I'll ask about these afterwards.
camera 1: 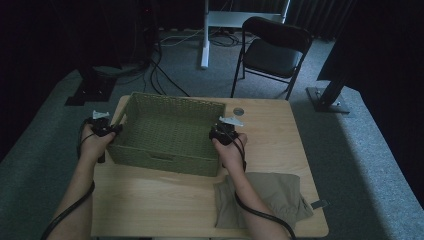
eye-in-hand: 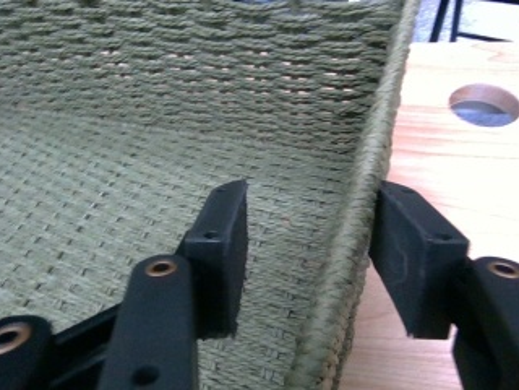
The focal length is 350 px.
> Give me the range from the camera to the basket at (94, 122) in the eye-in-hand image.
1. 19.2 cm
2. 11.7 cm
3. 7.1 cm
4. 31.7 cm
4
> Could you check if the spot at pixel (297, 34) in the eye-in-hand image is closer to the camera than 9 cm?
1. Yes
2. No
2
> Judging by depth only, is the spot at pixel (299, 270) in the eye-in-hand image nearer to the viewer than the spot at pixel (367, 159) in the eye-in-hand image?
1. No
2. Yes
1
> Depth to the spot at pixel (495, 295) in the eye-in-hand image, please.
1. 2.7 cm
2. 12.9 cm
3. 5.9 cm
3
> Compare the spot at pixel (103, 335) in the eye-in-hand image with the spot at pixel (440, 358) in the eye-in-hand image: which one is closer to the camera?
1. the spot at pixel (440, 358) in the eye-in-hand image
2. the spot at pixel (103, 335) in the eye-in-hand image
2
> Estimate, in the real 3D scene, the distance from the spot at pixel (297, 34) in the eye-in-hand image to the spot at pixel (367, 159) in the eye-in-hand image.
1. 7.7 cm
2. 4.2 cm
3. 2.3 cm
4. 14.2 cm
4
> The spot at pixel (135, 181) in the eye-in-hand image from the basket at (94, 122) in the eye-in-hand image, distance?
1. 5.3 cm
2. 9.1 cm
2
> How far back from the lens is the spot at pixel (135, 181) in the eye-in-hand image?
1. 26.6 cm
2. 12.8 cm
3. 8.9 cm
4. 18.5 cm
1
